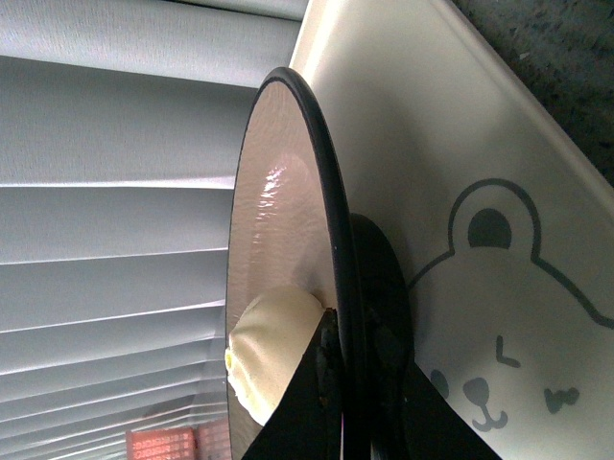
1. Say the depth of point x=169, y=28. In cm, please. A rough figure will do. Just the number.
23
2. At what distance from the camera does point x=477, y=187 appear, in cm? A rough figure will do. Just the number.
12
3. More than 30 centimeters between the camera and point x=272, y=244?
no
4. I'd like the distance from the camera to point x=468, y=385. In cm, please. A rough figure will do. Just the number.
13
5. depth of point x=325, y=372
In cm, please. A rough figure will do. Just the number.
7
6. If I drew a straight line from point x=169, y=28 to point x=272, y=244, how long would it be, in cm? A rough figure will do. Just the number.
14
